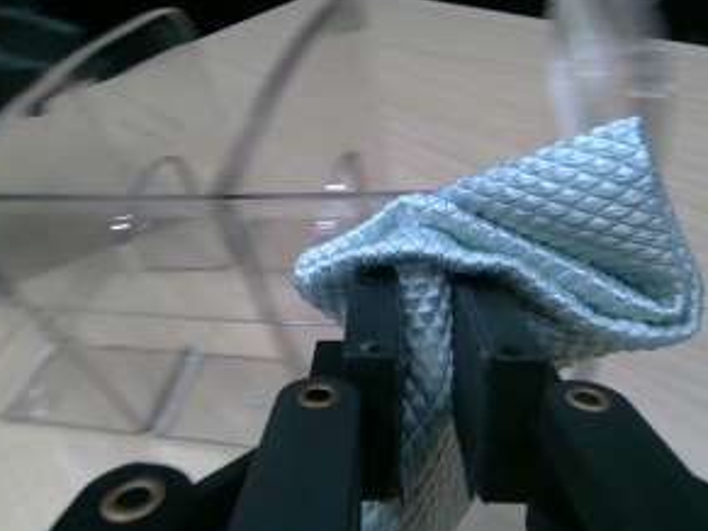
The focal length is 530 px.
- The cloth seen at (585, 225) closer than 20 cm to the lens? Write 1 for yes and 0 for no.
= 1
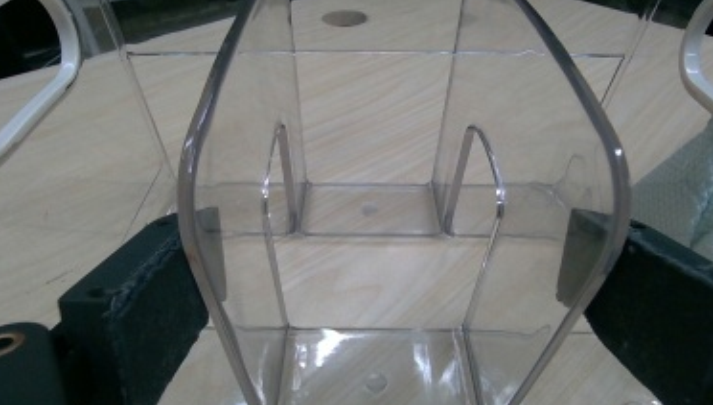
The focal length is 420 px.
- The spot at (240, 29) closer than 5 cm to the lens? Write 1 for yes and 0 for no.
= 0
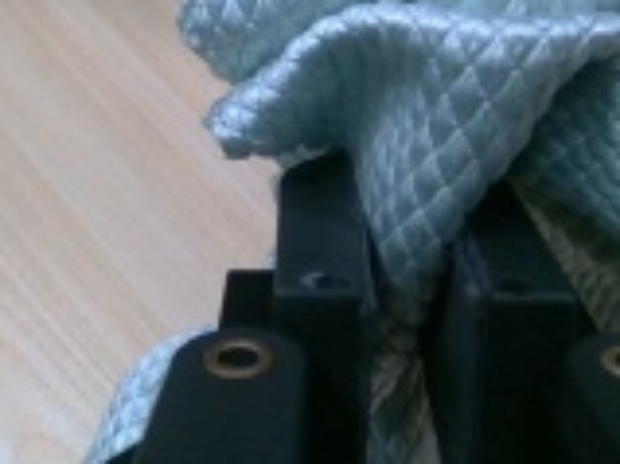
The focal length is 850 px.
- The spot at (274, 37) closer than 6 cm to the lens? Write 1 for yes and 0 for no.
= 0
